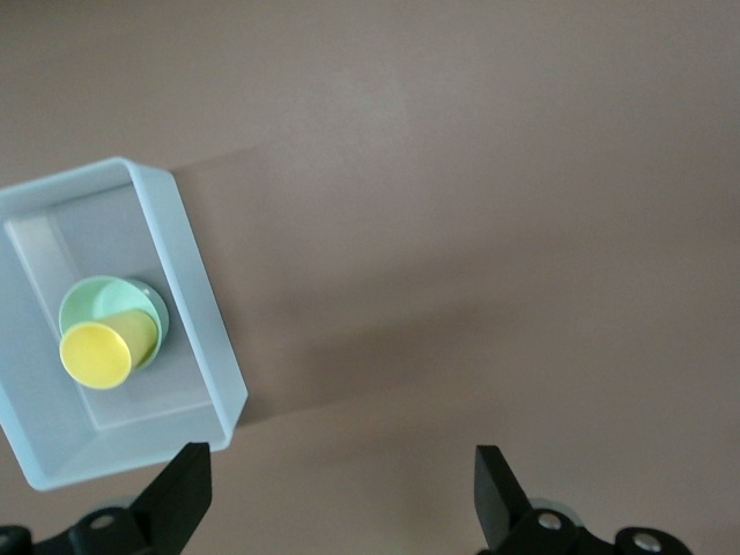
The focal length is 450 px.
the spot at pixel 183,156 depth value: 0.520 metres.
relative depth the spot at pixel 295,465 wrt the spot at pixel 109,58: 0.119 metres.
depth at the spot at pixel 308,197: 0.527 metres.
depth reading for the spot at pixel 661,212: 0.522 metres.
estimated depth of the spot at pixel 95,331: 0.476 metres.
camera-to-spot at pixel 399,63 distance: 0.490 metres.
